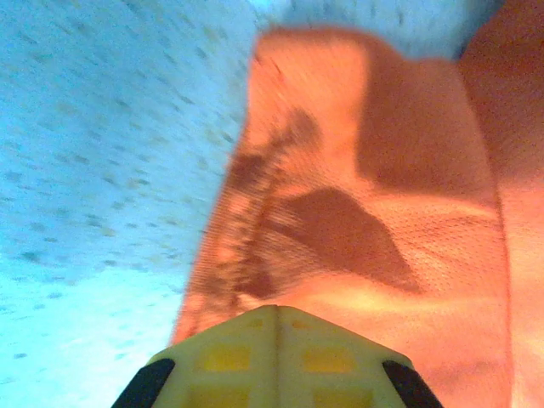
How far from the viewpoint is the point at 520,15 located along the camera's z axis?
0.10 m

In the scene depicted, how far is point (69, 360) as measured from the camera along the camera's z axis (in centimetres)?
12.4

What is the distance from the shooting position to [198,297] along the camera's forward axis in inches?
4.61

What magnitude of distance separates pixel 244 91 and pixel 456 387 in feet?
0.43

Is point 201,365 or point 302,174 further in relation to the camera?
point 302,174

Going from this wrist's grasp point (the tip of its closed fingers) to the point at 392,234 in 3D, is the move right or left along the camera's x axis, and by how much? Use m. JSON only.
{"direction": "right", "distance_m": 0.038}

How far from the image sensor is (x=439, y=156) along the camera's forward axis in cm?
10.4

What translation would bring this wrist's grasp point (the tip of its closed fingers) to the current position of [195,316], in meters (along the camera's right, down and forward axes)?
(-0.029, 0.006, 0.025)

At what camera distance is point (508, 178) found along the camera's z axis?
105 mm

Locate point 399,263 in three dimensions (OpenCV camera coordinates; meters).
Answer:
(0.042, 0.020, 0.109)

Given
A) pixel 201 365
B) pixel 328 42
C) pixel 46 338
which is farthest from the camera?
pixel 46 338

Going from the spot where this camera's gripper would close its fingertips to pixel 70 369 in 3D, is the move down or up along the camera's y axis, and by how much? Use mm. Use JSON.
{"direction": "down", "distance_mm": 29}

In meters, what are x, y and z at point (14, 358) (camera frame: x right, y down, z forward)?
(-0.097, 0.059, 0.124)

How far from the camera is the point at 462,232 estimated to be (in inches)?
4.20

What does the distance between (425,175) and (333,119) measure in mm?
34

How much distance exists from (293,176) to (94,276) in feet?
0.26

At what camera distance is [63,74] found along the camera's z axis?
0.342 ft

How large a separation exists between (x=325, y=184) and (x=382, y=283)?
38 mm

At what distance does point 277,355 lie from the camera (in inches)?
2.57

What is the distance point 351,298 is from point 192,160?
7.1 centimetres

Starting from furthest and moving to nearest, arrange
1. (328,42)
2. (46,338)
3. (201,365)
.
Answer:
(46,338) → (328,42) → (201,365)

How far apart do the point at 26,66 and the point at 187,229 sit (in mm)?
72

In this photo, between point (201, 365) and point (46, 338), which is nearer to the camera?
point (201, 365)

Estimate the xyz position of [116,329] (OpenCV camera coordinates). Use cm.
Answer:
(-5.8, 4.6, 12.1)

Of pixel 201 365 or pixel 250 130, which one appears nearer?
pixel 201 365

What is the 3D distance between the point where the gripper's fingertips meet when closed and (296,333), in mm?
20

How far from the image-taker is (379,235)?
0.11 m
